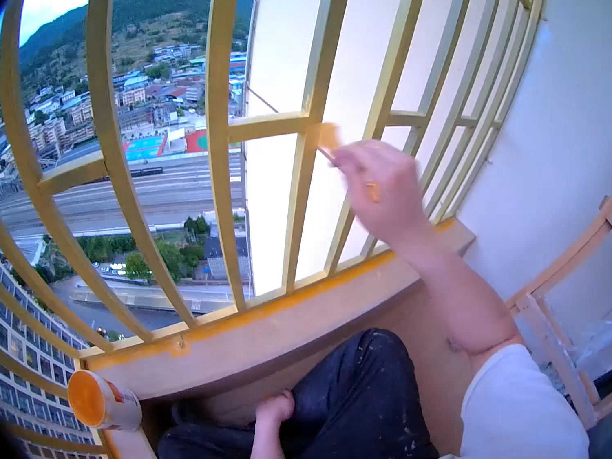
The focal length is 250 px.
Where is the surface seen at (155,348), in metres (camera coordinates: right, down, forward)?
(-0.350, 0.274, 0.452)

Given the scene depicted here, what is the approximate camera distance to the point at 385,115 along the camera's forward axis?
1.117 feet

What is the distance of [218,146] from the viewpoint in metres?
0.26

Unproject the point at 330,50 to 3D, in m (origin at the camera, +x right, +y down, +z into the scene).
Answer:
(0.023, -0.201, 0.230)

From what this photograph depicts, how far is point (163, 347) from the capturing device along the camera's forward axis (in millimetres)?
457

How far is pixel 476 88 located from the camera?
1.410 feet

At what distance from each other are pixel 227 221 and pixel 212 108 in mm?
160

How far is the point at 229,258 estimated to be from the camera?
39.9 centimetres

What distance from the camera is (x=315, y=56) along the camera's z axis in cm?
23.7

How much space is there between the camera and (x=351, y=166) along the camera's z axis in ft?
0.78

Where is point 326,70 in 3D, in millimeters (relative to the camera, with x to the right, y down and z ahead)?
(21, -183, 248)

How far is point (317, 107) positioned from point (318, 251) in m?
0.73

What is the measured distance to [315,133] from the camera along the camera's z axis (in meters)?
0.31

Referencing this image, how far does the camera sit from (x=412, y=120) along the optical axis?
1.291 ft
